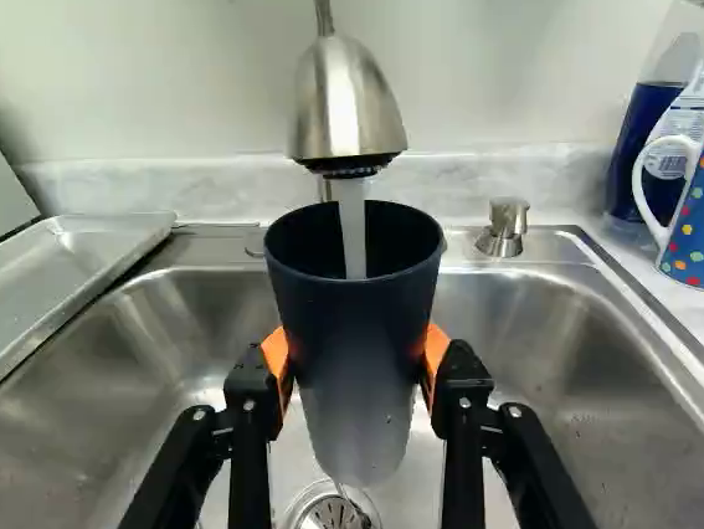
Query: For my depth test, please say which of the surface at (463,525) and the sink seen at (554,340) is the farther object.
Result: I'd go with the sink seen at (554,340).
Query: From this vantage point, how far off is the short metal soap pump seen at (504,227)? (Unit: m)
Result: That's 0.339 m.
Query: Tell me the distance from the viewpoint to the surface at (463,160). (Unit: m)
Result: The camera is 0.397 m from the surface at (463,160).
